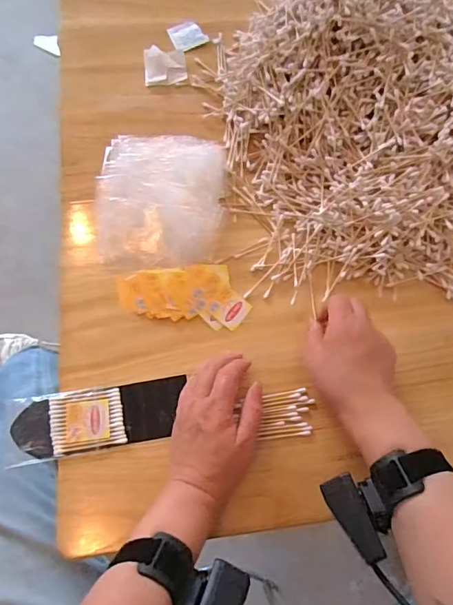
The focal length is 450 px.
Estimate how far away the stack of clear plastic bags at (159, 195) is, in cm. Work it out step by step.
Endpoints: (159, 135), (159, 268)
Physical size ≈ 16.0 cm
Size in the image = 268 - 135 = 133 px
Distance = focal length · physical size / size in the image = 450 · 16.0 / 133 = 54.1 cm
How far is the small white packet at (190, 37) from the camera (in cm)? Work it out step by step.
Endpoints: (174, 48), (207, 35)
Physical size ≈ 5.2 cm
Size in the image = √((207 - 174)² + (48 - 35)²) = 35 px
Distance = focal length · physical size / size in the image = 450 · 5.2 / 35 = 66.9 cm
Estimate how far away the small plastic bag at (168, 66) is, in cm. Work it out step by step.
Endpoints: (144, 66), (186, 66)
Physical size ≈ 6.1 cm
Size in the image = 186 - 144 = 42 px
Distance = focal length · physical size / size in the image = 450 · 6.1 / 42 = 65.4 cm
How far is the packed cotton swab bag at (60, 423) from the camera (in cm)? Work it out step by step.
Endpoints: (9, 433), (123, 412)
Physical size ≈ 11.9 cm
Size in the image = √((123 - 9)² + (433 - 412)²) = 116 px
Distance = focal length · physical size / size in the image = 450 · 11.9 / 116 = 46.2 cm
